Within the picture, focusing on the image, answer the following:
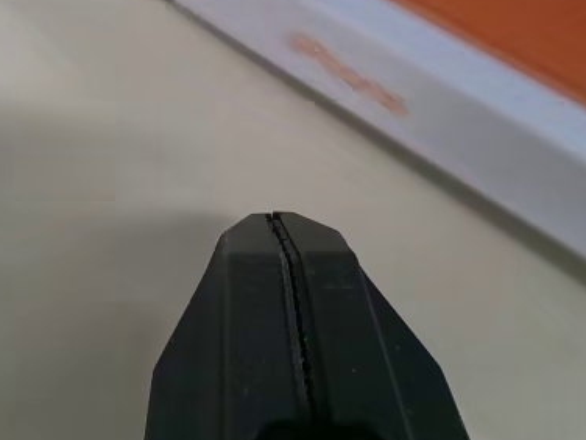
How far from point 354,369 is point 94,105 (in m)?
0.073

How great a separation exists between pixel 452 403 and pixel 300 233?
0.030m

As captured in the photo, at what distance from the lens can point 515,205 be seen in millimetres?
109

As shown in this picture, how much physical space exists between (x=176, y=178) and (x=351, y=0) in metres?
0.042

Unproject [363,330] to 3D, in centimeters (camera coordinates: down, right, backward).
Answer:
(1.2, 0.7, -6.8)

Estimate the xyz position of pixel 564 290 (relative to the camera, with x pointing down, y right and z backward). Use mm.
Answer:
(13, 48, -118)

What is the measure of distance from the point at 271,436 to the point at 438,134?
0.063 meters

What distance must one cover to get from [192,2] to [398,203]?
54mm

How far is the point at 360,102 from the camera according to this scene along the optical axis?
0.109 metres

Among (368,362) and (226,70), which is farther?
(226,70)

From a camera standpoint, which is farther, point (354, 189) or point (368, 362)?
point (354, 189)

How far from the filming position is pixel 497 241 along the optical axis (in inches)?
4.65

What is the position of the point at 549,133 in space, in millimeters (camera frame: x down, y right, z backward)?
(-13, 36, -92)

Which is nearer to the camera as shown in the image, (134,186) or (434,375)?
(434,375)

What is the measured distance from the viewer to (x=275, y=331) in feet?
0.216

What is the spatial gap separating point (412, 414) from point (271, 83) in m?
0.075

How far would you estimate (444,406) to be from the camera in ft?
0.211

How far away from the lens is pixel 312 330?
0.219 ft

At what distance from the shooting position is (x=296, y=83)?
120 millimetres

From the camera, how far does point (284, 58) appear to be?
0.364 ft

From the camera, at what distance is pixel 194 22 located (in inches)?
4.77
